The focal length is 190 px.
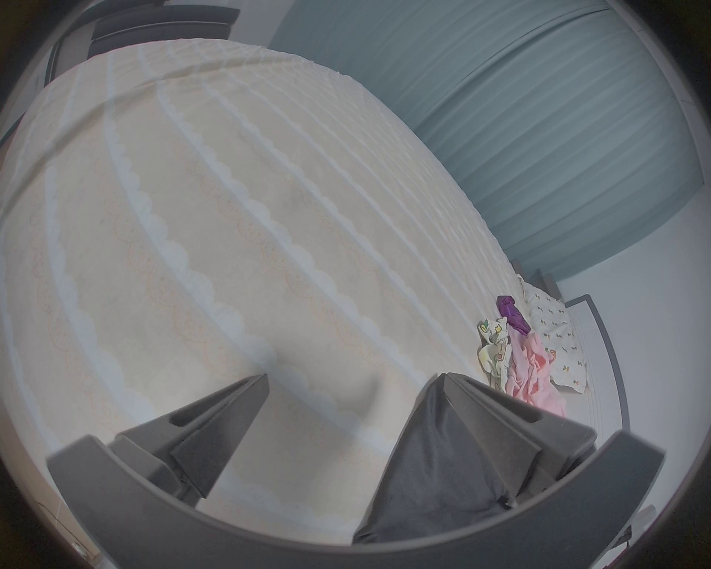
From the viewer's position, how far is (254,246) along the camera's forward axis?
13.6 centimetres

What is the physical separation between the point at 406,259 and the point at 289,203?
0.162 metres

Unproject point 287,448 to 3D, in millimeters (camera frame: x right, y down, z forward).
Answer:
(-43, 104, 96)

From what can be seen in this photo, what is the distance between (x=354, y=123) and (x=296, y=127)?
221 mm

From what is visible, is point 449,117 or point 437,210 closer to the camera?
point 437,210

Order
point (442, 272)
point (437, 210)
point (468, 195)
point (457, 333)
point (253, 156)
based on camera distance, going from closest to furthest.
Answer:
point (253, 156) < point (457, 333) < point (442, 272) < point (437, 210) < point (468, 195)

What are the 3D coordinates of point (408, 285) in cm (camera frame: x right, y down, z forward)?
(6.6, 0.1, 23.2)

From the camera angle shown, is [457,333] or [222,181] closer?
[222,181]

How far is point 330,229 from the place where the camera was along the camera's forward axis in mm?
190

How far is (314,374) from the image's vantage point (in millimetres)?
128

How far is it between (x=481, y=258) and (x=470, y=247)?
8.0 cm

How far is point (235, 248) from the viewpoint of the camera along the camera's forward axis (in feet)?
0.415

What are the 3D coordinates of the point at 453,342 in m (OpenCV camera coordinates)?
(0.141, 0.082, 0.251)

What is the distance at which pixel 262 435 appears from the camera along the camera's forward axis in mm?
91

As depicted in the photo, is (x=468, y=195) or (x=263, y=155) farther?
(x=468, y=195)

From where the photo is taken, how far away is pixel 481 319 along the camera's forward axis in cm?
35.0

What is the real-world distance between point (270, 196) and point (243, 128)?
0.389 ft

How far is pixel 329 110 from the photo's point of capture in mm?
327

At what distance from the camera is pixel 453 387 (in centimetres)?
8.0

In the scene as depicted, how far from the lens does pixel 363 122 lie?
417 mm

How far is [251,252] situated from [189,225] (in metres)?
0.052

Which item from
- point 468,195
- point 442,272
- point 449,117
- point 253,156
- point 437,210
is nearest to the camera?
point 253,156

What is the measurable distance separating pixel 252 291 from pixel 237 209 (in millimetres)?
73
